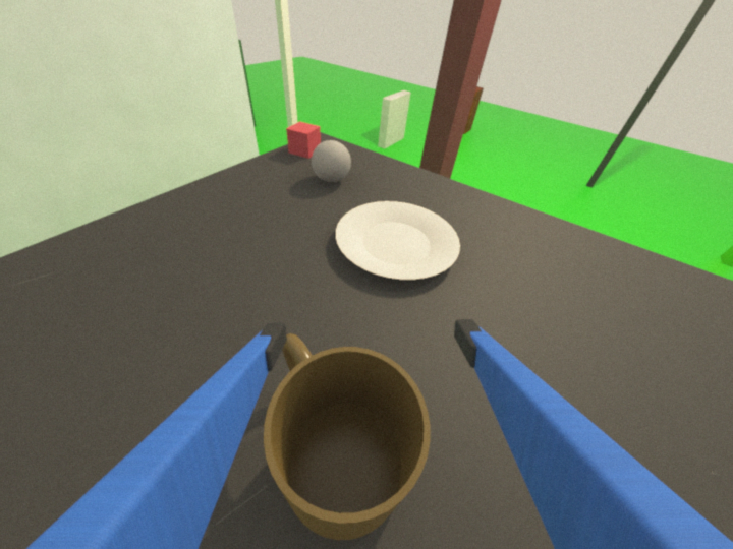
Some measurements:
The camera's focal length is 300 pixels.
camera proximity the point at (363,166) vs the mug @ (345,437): mug @ (345,437)
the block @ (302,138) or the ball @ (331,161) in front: ball
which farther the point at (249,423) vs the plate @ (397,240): plate @ (397,240)
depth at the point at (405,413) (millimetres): 176
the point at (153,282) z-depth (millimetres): 293
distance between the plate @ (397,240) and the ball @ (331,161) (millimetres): 151
